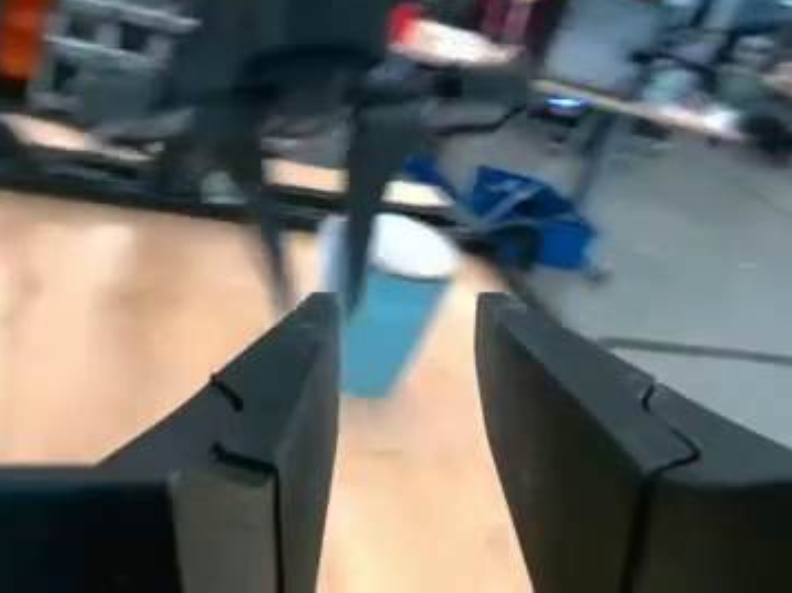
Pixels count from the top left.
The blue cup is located 405 millimetres from the end effector's fingertips.
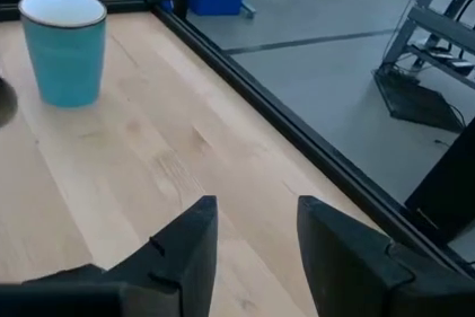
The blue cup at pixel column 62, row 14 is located 382 millimetres from the end effector's fingertips.
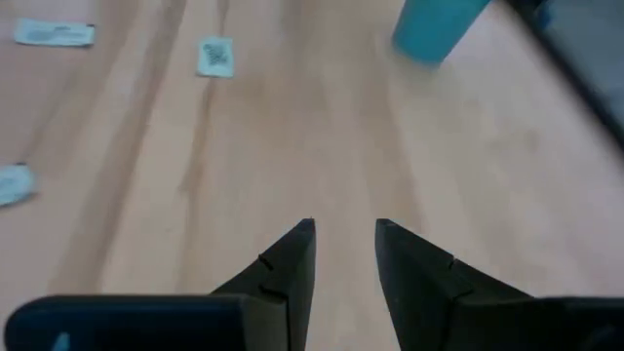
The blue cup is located 342 millimetres from the end effector's fingertips.
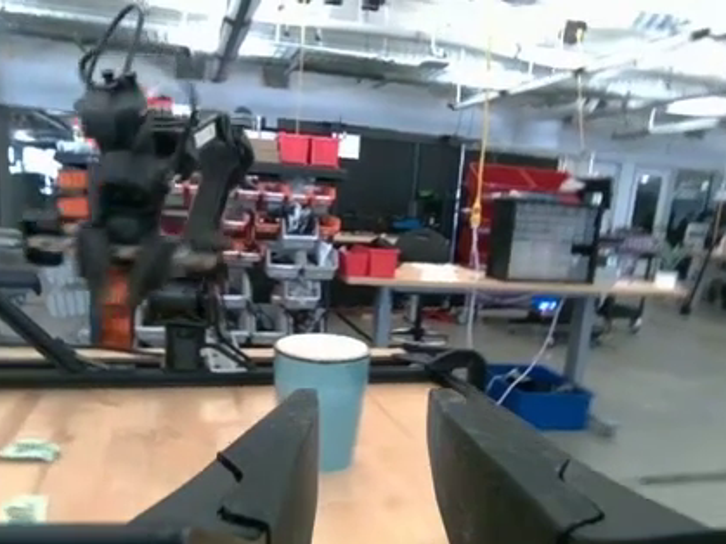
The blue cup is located 395 millimetres from the end effector's fingertips.
